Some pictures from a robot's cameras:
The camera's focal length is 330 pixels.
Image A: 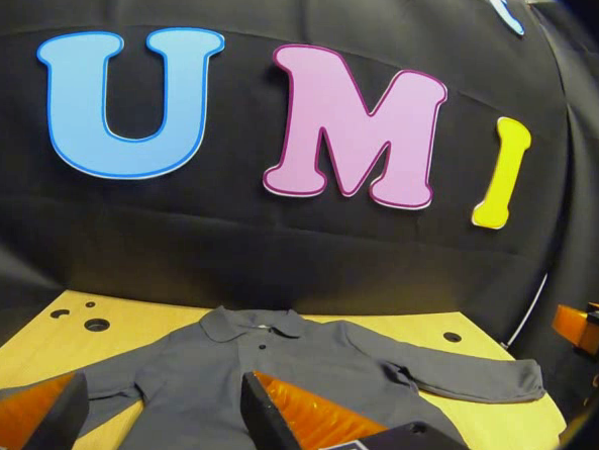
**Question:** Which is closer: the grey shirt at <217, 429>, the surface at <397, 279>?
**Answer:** grey shirt at <217, 429>

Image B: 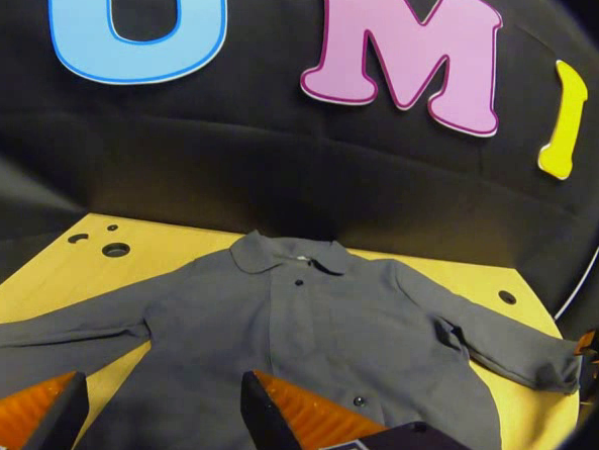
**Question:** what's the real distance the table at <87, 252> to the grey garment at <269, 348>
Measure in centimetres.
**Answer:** 40.1

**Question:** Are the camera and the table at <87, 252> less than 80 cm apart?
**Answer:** Yes.

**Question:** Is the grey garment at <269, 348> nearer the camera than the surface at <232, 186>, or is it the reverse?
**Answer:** grey garment at <269, 348>

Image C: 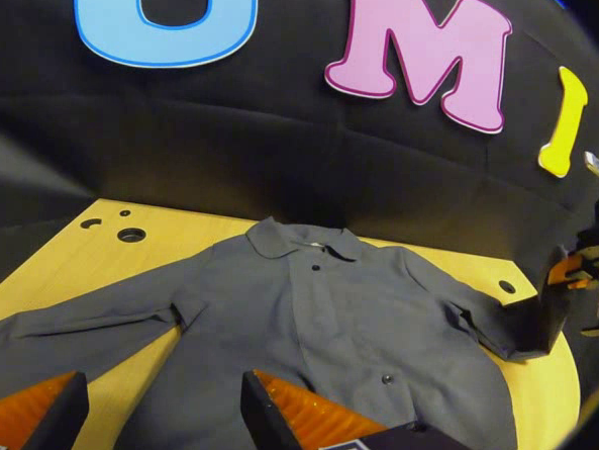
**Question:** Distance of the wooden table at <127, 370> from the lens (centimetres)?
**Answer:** 27.8

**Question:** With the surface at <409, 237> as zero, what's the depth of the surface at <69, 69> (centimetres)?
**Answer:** -32.5

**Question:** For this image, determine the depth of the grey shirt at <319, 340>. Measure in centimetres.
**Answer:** 38.4

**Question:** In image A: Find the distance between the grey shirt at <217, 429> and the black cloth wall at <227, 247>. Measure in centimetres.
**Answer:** 38.5

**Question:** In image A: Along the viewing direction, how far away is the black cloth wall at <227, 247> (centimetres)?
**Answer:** 62.2

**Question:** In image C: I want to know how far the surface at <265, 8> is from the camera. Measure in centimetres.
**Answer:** 37.6

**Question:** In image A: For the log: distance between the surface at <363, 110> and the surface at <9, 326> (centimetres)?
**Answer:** 99.2

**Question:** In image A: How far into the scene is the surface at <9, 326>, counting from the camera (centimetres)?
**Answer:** 53.3

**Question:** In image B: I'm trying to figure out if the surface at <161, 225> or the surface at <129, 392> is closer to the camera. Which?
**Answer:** surface at <129, 392>

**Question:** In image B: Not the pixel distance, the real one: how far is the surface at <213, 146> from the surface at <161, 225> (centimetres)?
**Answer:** 26.8

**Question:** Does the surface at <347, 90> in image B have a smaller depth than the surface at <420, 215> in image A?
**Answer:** Yes.

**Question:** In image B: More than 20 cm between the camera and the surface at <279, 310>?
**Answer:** Yes.

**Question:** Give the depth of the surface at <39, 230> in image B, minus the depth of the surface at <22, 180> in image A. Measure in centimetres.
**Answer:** 13.3

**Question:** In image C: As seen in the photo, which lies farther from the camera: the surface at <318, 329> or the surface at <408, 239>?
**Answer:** surface at <408, 239>

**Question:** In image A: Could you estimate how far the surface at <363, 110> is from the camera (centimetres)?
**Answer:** 55.9

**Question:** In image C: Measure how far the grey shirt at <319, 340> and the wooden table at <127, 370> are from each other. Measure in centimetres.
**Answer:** 23.1

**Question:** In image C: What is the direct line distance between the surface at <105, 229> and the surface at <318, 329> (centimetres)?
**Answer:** 45.0

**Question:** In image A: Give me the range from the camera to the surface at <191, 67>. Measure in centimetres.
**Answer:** 45.5

